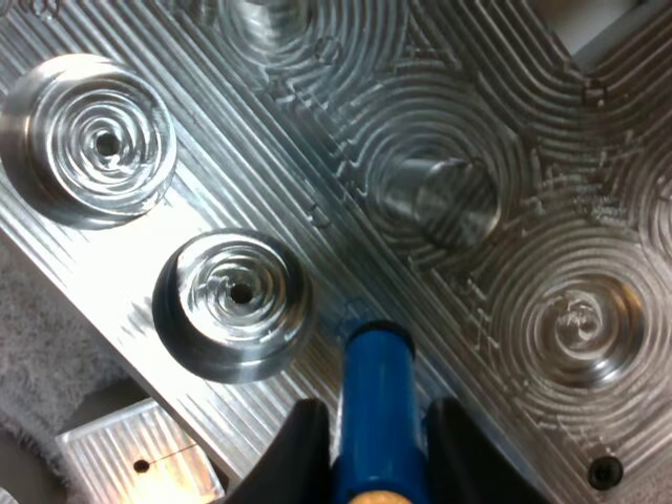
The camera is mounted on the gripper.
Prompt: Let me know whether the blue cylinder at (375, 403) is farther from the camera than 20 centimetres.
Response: no

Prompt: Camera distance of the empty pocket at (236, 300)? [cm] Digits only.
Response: 16.6

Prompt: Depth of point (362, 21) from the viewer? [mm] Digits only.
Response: 149

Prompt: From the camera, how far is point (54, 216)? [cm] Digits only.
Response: 15.4

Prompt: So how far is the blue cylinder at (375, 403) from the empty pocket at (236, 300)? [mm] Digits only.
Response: 62

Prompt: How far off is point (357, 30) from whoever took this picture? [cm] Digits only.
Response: 15.0

